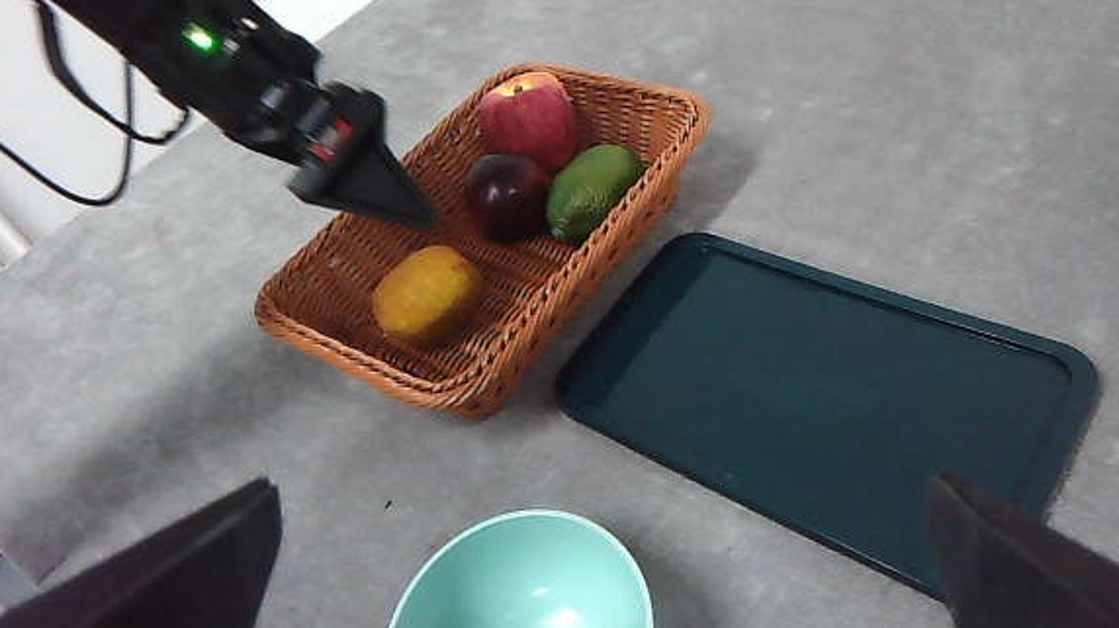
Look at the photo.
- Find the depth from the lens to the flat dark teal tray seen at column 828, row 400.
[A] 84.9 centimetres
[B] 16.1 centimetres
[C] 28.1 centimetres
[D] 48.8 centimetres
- D
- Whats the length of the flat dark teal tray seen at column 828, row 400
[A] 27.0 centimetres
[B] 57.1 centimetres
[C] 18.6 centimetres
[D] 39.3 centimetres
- A
